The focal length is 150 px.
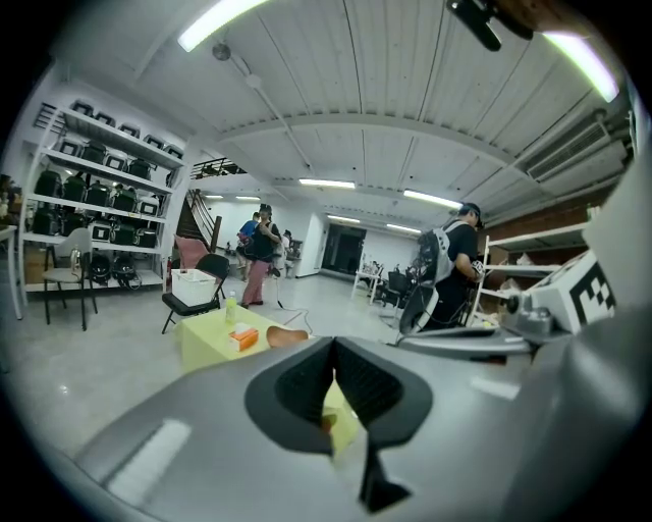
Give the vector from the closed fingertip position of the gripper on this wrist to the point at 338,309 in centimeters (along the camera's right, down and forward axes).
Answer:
(13.5, 94.2, 285.4)

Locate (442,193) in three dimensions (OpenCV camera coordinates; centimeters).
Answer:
(242.4, -145.0, 277.0)

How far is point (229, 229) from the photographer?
5201mm

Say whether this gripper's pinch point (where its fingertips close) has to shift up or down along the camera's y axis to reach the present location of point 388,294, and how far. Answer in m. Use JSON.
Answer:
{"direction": "down", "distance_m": 0.604}

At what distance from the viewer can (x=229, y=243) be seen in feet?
16.83

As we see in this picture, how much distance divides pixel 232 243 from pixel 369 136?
5521 mm

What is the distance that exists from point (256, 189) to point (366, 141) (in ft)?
14.68

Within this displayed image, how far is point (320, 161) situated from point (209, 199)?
20.565 feet

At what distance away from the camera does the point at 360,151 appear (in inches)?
91.01

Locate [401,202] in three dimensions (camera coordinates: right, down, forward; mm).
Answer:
(1937, -1576, 3875)

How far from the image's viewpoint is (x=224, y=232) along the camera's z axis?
523.4 cm

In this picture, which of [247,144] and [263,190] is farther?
[263,190]

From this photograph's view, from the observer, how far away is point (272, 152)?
8.962 ft

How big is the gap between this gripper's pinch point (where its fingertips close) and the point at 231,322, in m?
1.02

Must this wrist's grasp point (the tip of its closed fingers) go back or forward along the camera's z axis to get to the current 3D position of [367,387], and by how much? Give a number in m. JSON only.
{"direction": "back", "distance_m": 0.042}

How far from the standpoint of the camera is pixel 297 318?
2146 millimetres

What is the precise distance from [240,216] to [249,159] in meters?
2.68

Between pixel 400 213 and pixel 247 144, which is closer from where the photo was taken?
pixel 247 144

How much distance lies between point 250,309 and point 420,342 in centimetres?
238.7

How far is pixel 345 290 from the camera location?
4.91 metres

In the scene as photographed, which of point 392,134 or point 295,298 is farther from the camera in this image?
point 295,298

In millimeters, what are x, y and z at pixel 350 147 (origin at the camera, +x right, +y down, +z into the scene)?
(329, -1910, 2259)

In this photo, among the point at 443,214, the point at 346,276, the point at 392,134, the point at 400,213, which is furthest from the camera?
the point at 346,276

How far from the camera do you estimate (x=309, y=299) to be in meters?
3.20

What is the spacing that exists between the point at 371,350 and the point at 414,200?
13.171ft

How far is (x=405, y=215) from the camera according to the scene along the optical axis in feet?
15.53

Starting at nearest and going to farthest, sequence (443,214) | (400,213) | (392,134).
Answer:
1. (392,134)
2. (443,214)
3. (400,213)
